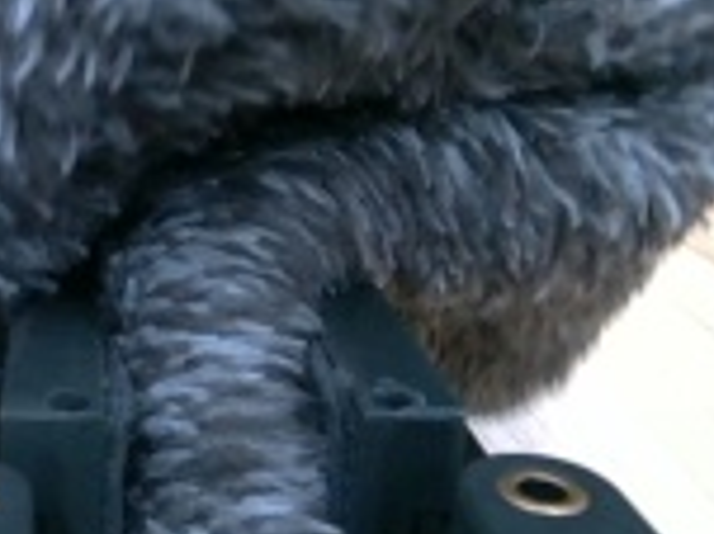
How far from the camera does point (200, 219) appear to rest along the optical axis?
0.286 ft

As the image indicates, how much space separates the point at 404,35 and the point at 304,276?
0.02 m

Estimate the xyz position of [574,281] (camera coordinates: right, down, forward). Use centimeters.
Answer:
(1.9, 0.1, 10.2)

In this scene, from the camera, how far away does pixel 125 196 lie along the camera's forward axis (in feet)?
0.28

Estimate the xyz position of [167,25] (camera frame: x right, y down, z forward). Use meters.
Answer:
(-0.014, -0.018, 0.074)

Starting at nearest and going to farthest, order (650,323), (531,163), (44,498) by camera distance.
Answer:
(44,498) < (531,163) < (650,323)

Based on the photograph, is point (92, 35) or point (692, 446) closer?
point (92, 35)

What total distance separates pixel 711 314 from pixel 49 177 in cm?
18.2

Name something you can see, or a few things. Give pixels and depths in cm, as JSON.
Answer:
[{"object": "fuzzy grey cloth", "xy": [380, 21], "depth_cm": 8.2}]

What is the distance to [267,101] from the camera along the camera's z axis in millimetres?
83

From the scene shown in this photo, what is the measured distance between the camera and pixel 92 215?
83mm

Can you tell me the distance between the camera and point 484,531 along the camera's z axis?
6.9 centimetres

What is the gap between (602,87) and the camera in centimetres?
9.8

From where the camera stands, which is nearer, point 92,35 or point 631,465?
point 92,35

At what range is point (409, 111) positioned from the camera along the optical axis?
0.09 m

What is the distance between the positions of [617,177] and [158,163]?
1.59 inches

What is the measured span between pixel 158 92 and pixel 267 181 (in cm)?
1.5

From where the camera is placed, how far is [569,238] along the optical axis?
0.10 meters
